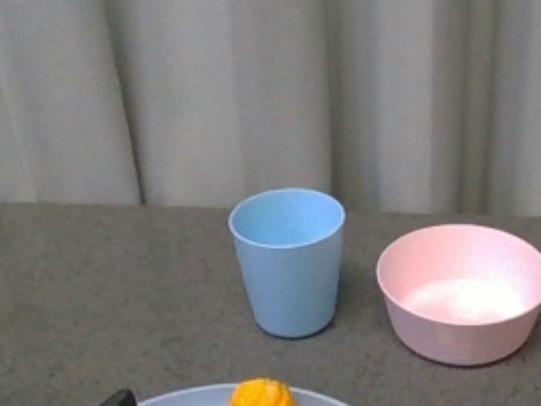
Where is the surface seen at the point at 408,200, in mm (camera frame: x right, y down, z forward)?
(125, -2, 715)

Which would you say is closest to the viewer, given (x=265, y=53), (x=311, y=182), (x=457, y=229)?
(x=457, y=229)

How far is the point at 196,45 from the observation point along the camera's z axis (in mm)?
673

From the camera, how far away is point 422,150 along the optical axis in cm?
68.8

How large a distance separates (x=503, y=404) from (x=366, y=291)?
153 mm

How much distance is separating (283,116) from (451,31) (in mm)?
156

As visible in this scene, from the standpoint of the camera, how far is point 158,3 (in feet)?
2.190

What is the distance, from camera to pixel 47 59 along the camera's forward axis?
69.1 centimetres

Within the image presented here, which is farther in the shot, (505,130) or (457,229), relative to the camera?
(505,130)

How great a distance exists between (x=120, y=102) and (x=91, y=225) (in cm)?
10.9

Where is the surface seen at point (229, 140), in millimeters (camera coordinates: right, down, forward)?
(-33, -53, 709)

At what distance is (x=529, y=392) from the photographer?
489 mm

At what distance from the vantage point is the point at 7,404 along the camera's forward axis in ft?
1.750

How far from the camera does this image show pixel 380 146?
70.1cm

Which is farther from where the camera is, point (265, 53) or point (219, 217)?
point (219, 217)

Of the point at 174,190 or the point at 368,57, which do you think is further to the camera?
the point at 174,190

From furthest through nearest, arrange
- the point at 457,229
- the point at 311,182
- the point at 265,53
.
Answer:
the point at 311,182
the point at 265,53
the point at 457,229

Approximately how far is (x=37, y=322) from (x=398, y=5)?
1.194 ft

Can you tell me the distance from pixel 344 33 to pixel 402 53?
0.172ft

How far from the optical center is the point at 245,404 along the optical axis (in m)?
0.435

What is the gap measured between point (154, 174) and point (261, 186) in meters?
0.099

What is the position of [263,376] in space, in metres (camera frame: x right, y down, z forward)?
(-0.004, 0.114, 0.532)

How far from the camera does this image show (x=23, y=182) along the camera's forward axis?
0.770m
